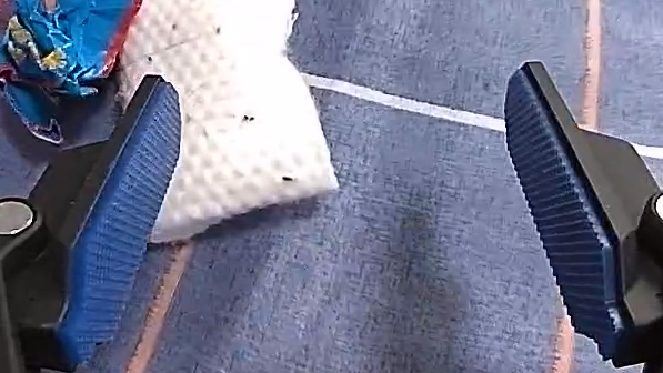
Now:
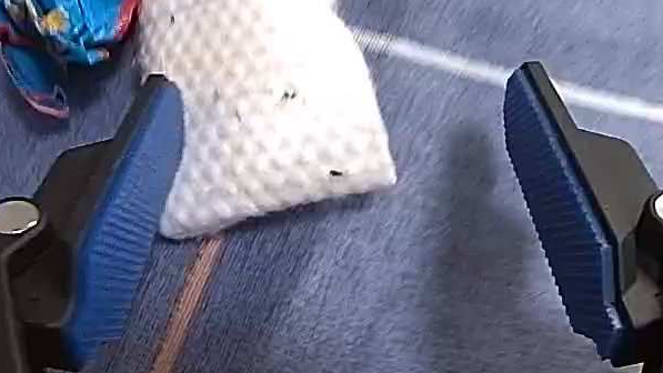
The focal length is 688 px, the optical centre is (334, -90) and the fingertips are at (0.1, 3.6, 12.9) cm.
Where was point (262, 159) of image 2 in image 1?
[226, 169]
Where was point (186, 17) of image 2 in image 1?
[161, 57]
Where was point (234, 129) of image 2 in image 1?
[203, 144]
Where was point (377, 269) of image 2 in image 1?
[323, 267]
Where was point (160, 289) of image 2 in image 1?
[141, 289]
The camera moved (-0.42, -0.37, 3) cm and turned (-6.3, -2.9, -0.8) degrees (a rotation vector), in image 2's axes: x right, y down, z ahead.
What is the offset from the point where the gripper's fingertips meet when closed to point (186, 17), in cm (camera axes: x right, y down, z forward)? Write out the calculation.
Same point in image 1: (161, 57)
Lens distortion: too large to triangulate
Estimated depth ≈ 13.3 cm
Right of the camera = (x - centre x) * depth / focal length = (186 - 334) * 13.3 / 688 = -2.9 cm
Down from the camera = (y - centre y) * depth / focal length = (17 - (-90)) * 13.3 / 688 = 2.1 cm
Offset = (right, down, depth) - fingertips = (-2.9, 2.1, 13.3) - (0.1, 3.6, 12.9) = (-3.0, -1.5, 0.4) cm
Between the fingers? maybe
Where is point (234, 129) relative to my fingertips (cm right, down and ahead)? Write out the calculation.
Same point in image 1: (203, 144)
Lens distortion: too large to triangulate
Estimated depth ≈ 11.9 cm
Right of the camera ≈ -1.8 cm
Down from the camera ≈ 4.0 cm
Offset = (right, down, depth) - fingertips = (-1.8, 4.0, 11.9) - (0.1, 3.6, 12.9) = (-1.9, 0.4, -1.0) cm
Between the fingers? yes
